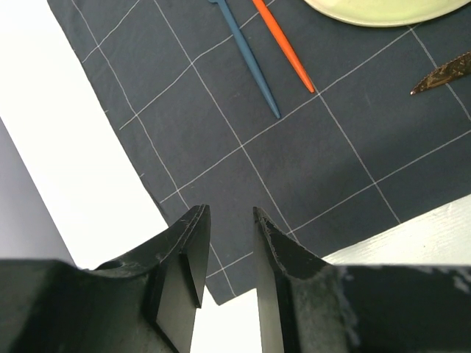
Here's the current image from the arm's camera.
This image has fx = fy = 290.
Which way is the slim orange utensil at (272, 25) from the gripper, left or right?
right
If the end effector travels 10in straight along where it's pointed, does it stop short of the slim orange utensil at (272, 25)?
no
